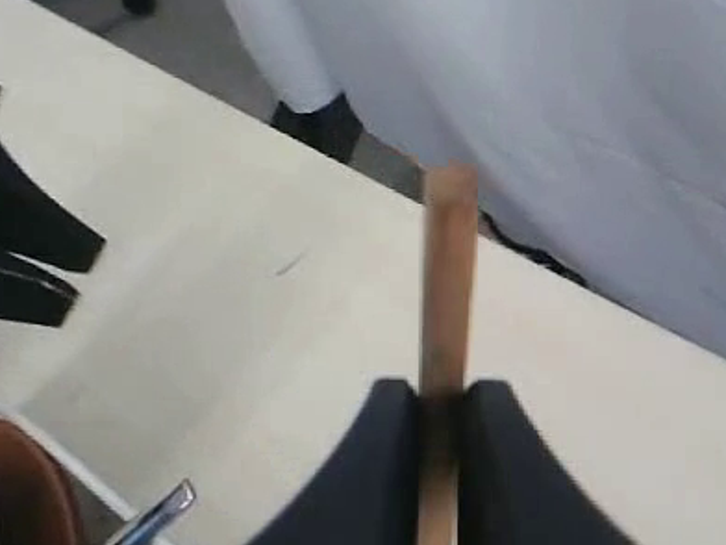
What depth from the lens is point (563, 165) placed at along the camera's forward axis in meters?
0.958

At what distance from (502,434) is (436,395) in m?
0.023

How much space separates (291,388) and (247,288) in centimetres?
7.1

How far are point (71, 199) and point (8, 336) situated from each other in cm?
9.8

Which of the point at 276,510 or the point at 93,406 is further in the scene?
the point at 93,406

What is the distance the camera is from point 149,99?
0.630m

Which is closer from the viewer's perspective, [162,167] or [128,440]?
[128,440]

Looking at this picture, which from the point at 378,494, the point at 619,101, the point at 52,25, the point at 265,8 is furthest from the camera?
the point at 265,8

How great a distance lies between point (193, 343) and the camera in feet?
1.696

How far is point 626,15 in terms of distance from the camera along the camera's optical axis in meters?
0.735

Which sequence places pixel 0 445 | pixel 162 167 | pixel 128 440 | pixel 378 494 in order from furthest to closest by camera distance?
pixel 162 167 > pixel 128 440 > pixel 0 445 > pixel 378 494

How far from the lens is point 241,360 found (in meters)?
0.503

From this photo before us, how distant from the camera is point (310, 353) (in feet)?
1.616

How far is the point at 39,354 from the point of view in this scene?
1.775ft

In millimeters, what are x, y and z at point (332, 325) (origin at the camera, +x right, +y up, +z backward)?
(-16, -28, -498)

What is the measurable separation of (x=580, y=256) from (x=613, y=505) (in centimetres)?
62.3

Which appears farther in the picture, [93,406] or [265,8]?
[265,8]

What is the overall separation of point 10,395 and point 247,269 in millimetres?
147

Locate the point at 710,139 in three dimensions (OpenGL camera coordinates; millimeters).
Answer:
(304, 116, -780)

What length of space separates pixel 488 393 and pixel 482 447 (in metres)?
0.015

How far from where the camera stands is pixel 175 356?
51.6 cm

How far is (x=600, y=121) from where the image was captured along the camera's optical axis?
87.4 centimetres

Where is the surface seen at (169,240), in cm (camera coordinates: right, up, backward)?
(-11.7, 2.0, -56.0)
